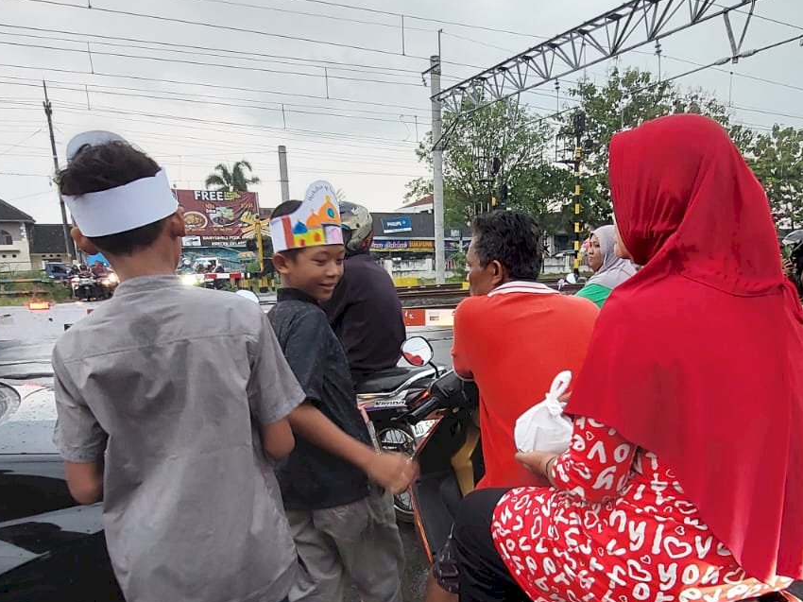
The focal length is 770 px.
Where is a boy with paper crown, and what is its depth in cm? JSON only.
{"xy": [333, 477], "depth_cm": 203.2}
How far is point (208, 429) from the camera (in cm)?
154.4
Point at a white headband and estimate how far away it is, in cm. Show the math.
Pixel: (124, 206)
Opposite edges: (74, 216), (174, 194)
Size in pixels = √((174 − 74)² + (216 − 194)²) = 102 px
True size ≈ 19.8 cm
Depth = focal length × true size / size in pixels = 770 × 19.8 / 102 = 149.5 cm
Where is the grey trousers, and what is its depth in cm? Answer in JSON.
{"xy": [326, 578], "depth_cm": 214.5}
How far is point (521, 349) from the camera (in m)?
1.98
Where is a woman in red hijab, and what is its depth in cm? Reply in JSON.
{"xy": [658, 424], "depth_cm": 134.1}
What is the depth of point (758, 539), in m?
1.37
